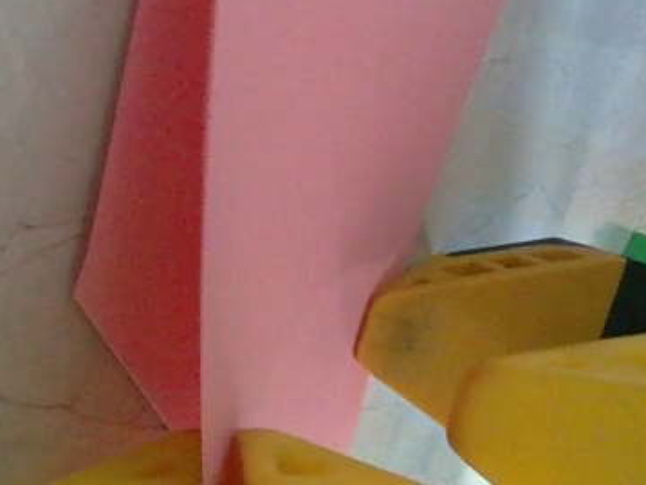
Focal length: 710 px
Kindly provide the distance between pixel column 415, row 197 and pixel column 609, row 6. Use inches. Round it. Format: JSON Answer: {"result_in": 5}
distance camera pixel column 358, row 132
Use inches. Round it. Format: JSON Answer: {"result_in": 5}
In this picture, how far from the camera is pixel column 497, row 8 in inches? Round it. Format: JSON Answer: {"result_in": 6}
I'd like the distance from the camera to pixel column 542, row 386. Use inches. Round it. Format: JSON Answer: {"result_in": 4}
